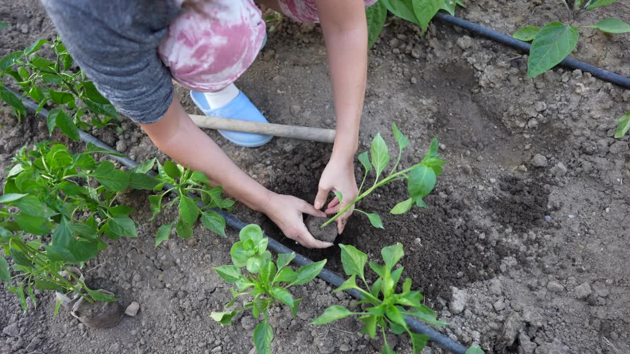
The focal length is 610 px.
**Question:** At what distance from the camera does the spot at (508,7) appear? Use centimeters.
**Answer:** Depth: 156 centimeters.

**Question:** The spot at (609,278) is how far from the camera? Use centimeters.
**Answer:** Its depth is about 118 centimeters.

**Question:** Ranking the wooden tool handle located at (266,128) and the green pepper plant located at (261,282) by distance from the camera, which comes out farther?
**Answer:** The wooden tool handle, by depth.

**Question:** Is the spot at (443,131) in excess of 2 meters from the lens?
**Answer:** No.

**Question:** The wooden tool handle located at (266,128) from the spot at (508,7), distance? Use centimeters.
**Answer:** Just about 72 centimeters.

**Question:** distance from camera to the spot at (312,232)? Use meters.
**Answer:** Somewhere near 1.23 meters.

